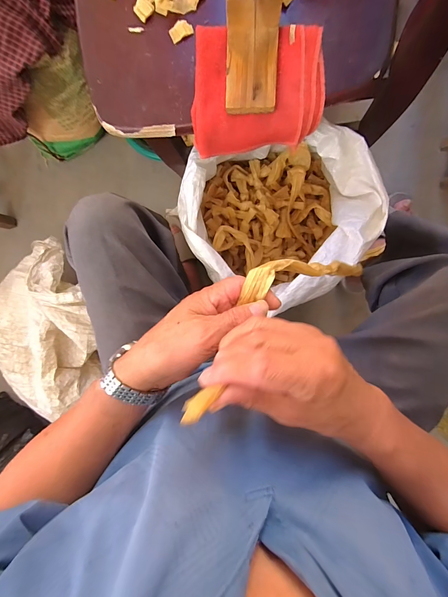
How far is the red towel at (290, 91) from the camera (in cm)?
36.8
